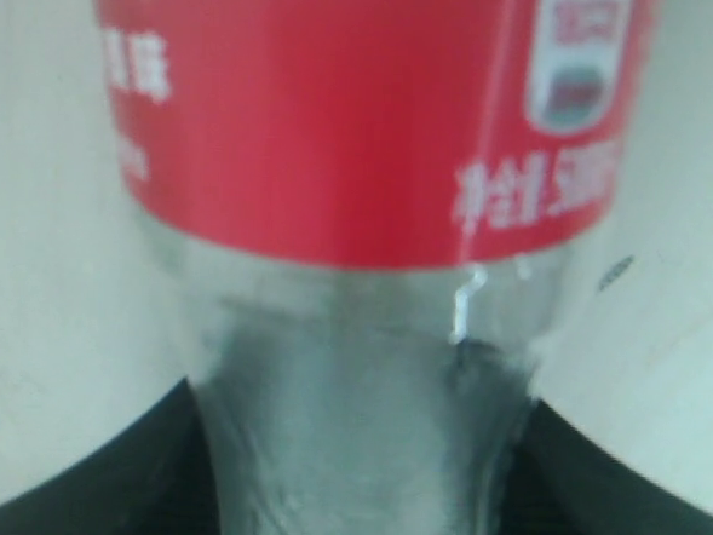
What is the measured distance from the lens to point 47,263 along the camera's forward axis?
11.9 cm

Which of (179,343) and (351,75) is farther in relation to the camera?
(179,343)

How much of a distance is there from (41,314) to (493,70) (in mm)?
100

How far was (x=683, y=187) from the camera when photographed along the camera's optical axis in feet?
0.366

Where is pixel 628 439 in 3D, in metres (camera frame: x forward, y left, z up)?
(0.136, -0.060, -0.038)

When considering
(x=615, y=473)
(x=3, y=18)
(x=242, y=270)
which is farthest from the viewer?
(x=242, y=270)

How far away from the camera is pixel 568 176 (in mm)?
110

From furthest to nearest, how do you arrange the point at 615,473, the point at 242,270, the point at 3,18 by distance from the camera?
the point at 242,270, the point at 3,18, the point at 615,473

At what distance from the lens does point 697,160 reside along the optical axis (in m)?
0.110

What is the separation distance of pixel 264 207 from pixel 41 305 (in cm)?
5.0

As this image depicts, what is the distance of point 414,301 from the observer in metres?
0.121

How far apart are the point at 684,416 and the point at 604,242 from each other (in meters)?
0.047

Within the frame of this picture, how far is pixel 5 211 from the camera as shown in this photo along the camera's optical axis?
0.374ft

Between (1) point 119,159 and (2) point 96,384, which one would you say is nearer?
(1) point 119,159

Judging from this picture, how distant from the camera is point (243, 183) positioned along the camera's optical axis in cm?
11.5

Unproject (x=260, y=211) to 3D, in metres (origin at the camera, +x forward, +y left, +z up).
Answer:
(0.117, 0.019, 0.011)

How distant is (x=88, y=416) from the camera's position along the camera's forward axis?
13.4 cm

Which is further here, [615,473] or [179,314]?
[179,314]

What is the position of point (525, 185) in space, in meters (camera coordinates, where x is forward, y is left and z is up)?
(0.112, -0.032, 0.015)

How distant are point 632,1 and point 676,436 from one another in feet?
0.306

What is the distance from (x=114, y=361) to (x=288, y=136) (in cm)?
6.2

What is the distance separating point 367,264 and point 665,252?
58 millimetres

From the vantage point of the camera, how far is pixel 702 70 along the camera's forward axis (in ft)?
0.337
